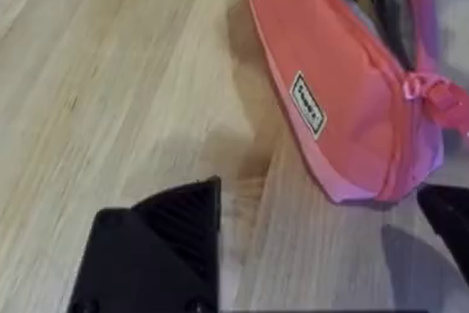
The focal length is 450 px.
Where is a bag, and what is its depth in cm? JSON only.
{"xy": [346, 24], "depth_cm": 21.5}
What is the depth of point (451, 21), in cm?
33.2
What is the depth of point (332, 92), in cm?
23.5
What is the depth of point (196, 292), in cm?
11.2
